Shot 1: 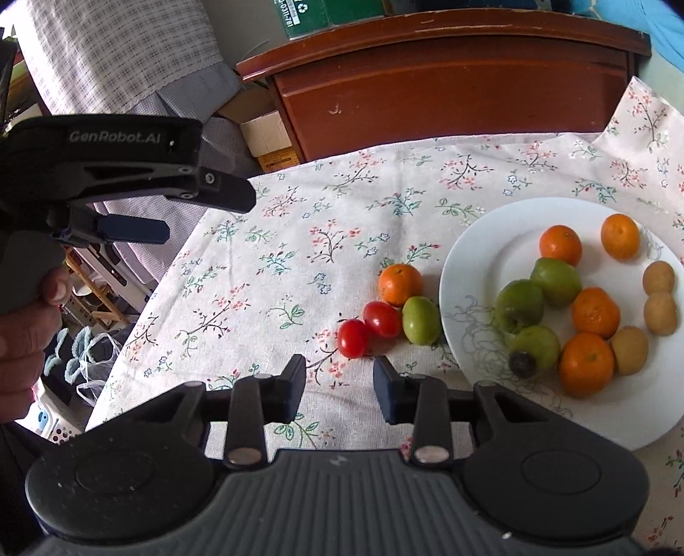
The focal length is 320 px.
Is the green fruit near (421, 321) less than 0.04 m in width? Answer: Yes
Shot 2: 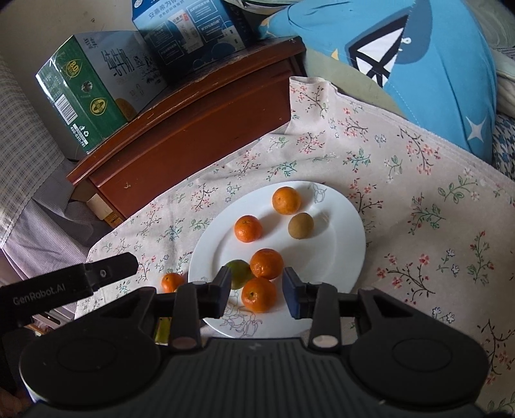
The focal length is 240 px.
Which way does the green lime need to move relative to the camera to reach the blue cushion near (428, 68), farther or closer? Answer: Closer
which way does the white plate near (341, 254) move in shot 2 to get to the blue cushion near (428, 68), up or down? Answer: Up
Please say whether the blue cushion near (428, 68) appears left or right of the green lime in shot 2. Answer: Right
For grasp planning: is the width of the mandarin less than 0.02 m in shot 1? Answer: No
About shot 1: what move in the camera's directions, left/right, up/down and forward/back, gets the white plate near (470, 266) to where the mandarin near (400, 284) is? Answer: Left: 0.051 m; down: 0.013 m; back: 0.005 m
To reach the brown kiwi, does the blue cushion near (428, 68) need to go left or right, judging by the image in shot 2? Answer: Left
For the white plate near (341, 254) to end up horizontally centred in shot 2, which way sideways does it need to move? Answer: Left
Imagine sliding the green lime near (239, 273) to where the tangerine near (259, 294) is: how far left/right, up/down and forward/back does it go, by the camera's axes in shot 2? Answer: Right: 0.019 m; down: 0.012 m; back: 0.032 m
